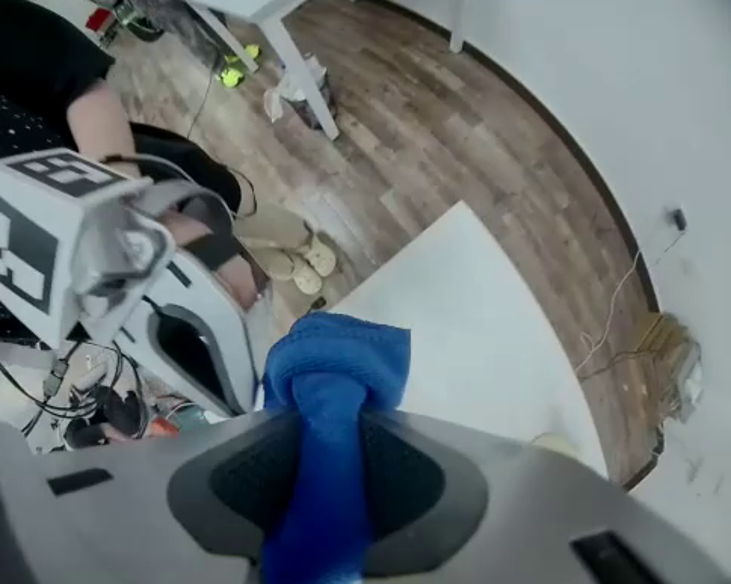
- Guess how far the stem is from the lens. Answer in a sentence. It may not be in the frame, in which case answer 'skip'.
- skip
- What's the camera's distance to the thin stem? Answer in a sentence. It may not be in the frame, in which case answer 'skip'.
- skip
